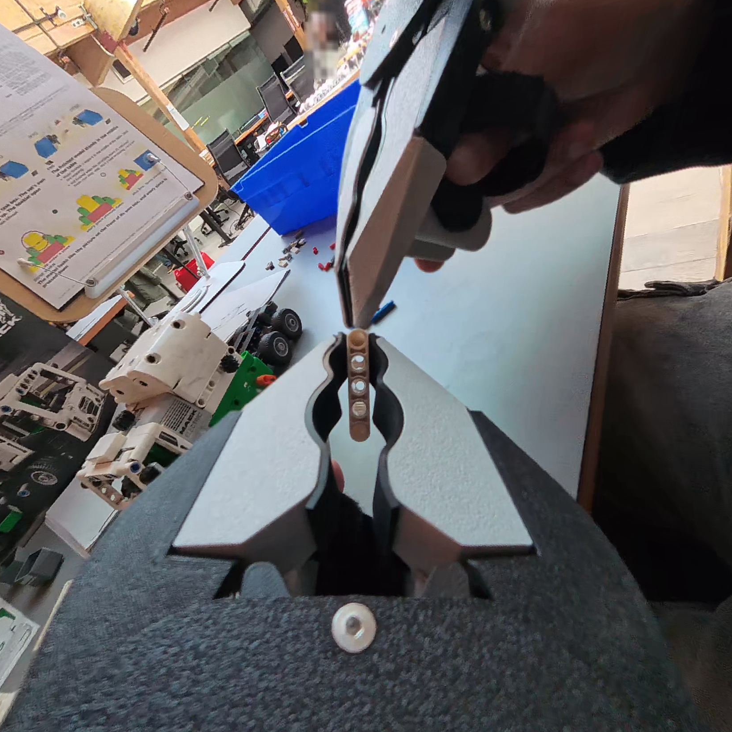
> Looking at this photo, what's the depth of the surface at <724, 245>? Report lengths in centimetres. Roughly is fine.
76 cm.
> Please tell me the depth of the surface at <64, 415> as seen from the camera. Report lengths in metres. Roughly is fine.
0.43 m.
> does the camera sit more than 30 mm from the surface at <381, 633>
Yes.
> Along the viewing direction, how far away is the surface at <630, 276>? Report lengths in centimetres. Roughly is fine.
109 cm.
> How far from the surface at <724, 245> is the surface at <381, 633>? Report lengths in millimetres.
1060 mm.
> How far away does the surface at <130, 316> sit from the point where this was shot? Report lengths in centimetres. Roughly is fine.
359 cm.
